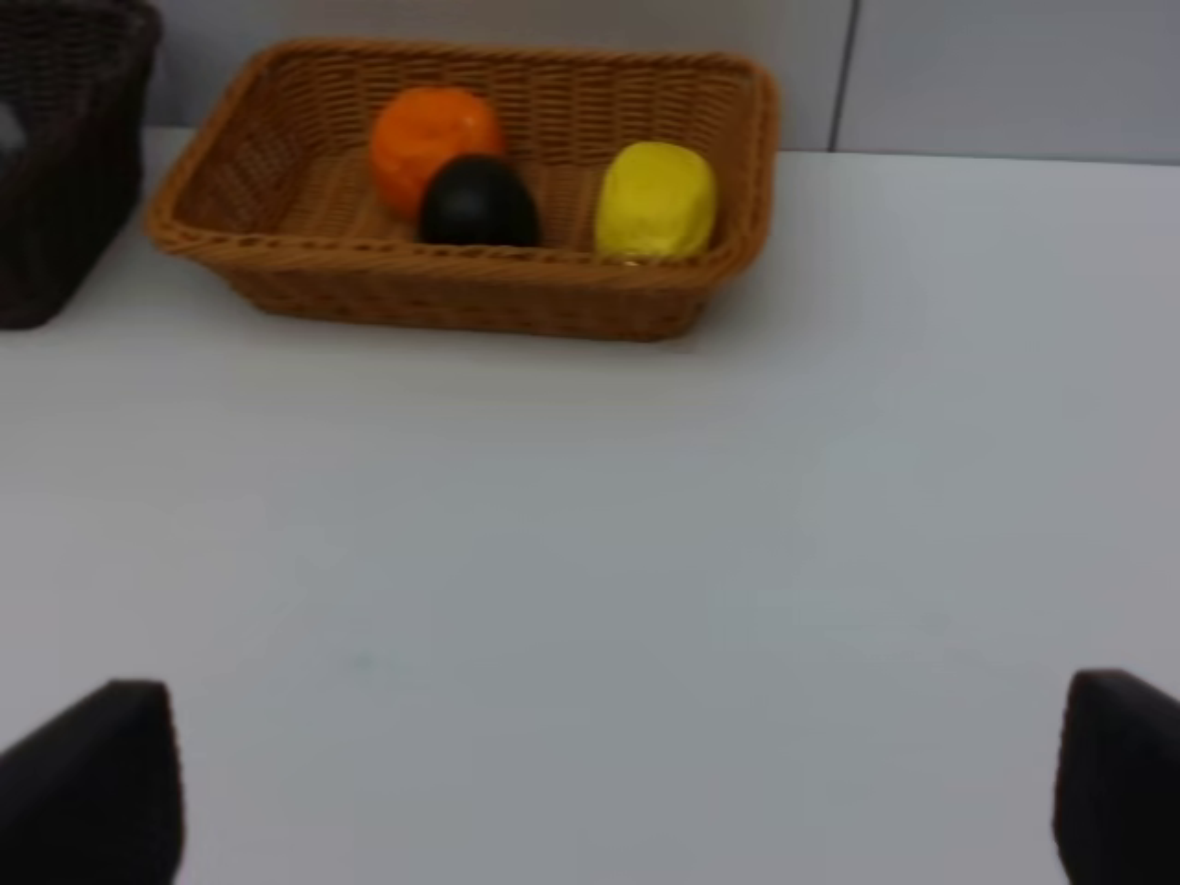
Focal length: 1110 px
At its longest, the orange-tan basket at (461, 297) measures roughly 11.5 inches.
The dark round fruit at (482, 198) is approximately 2.0 inches in width.
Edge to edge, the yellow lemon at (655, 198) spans 2.1 inches.
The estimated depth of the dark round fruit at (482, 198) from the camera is 20.3 inches.
